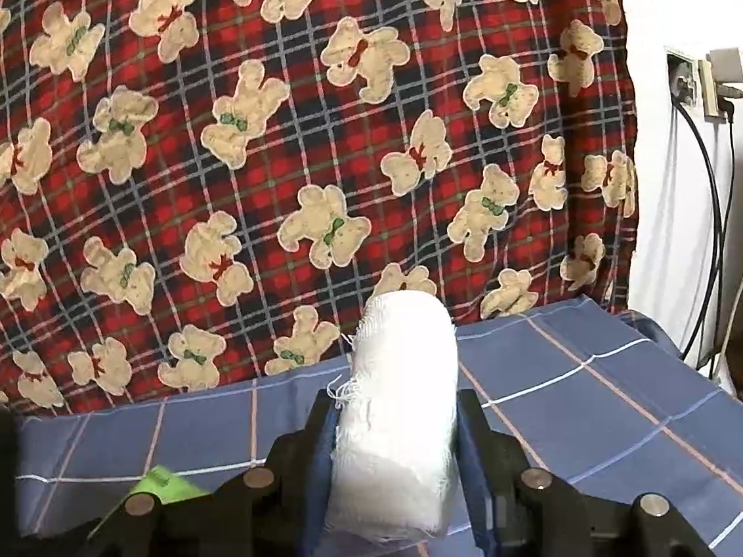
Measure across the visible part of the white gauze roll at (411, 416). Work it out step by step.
Actual span ≈ 3.2 cm
Opposite edges: (341, 410), (454, 421)
Span in pixels = √((454 − 341)² + (421 − 410)²) = 114 px
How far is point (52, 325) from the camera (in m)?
0.271
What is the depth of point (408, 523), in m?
0.090
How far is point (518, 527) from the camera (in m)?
0.066
